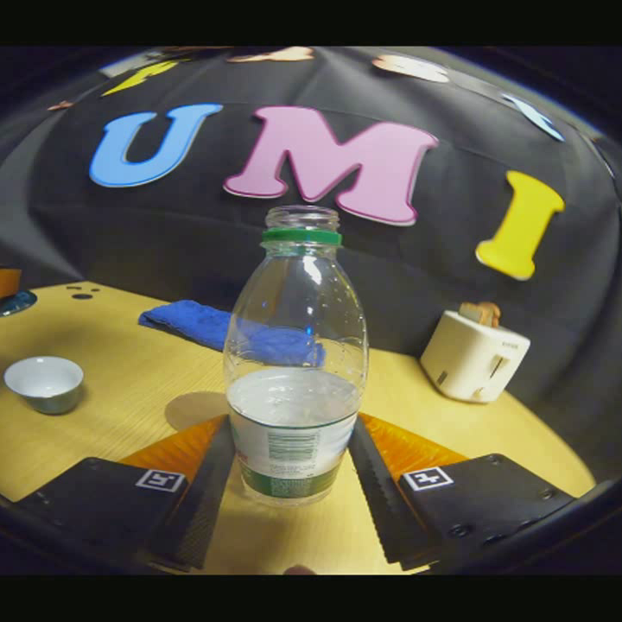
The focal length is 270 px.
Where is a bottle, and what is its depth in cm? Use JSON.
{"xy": [295, 344], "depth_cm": 9.9}
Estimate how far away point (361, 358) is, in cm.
11.0
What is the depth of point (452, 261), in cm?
53.3
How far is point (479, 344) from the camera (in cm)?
39.6
